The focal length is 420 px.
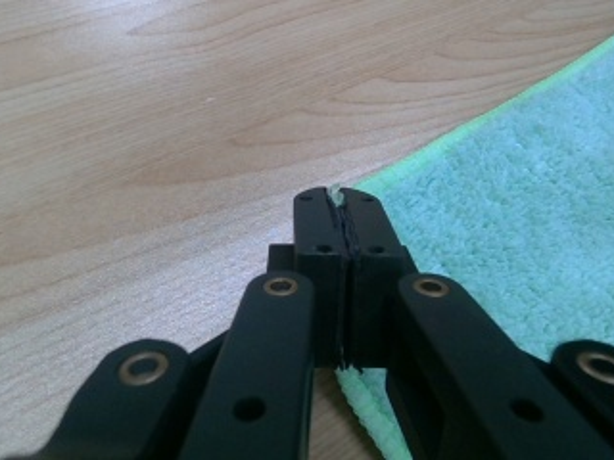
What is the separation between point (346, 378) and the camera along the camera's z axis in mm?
94

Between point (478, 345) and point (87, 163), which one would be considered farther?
point (87, 163)

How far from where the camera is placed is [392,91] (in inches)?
5.97

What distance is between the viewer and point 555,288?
130mm

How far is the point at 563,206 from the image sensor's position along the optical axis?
5.67 inches

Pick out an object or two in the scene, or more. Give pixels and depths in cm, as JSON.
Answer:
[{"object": "towel", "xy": [572, 192], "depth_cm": 14.7}]

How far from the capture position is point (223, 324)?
10.8 centimetres

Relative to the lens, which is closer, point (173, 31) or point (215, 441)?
point (215, 441)

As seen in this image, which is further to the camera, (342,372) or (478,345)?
(342,372)

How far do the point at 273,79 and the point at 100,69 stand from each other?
2.20 inches

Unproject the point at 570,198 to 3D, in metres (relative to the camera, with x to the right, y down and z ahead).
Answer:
(0.093, -0.011, 0.146)

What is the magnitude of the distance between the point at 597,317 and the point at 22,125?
0.600 feet

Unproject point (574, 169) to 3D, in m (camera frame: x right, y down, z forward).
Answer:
(0.098, -0.022, 0.152)

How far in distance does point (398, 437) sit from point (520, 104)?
13.3 cm

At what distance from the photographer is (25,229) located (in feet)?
0.357

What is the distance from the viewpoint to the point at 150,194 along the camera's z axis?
11.9 centimetres

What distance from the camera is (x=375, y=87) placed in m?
0.151
